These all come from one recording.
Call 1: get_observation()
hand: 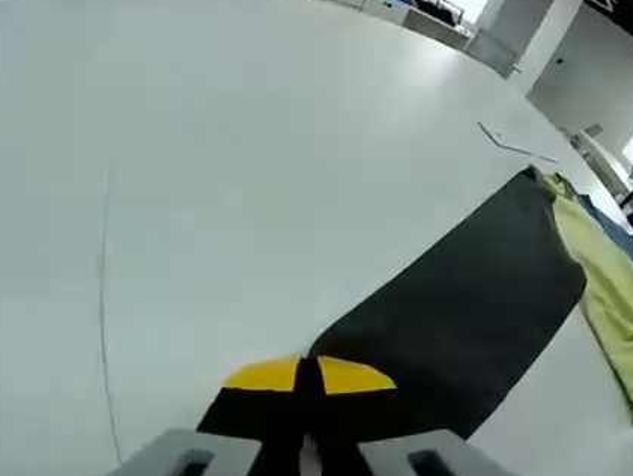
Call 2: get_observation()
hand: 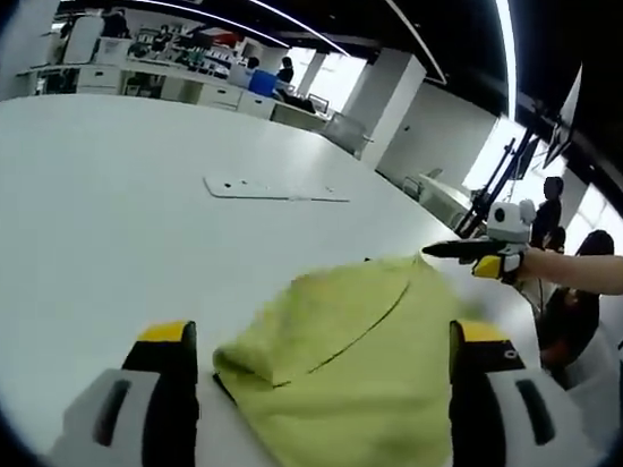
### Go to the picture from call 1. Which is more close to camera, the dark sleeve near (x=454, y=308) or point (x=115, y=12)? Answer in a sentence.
Pretty sure it's the dark sleeve near (x=454, y=308).

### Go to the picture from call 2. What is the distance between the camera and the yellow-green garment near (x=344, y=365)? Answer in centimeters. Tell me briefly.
Depth: 17 cm.

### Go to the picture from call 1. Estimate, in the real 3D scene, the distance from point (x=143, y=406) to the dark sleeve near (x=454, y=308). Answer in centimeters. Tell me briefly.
About 16 cm, straight-line.

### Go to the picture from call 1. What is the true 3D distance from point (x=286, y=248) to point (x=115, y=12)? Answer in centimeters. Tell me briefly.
Just about 42 cm.

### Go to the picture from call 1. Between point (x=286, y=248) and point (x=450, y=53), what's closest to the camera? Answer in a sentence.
Point (x=286, y=248) is closer.

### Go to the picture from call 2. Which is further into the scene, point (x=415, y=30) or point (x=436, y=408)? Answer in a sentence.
The farther one is point (x=415, y=30).

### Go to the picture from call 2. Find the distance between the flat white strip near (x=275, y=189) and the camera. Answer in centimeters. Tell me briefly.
38 cm, roughly.

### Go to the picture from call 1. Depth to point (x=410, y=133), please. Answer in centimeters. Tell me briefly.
About 28 cm from the camera.

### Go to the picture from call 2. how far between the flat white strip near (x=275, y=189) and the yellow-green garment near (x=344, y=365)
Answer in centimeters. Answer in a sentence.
They're about 29 cm apart.

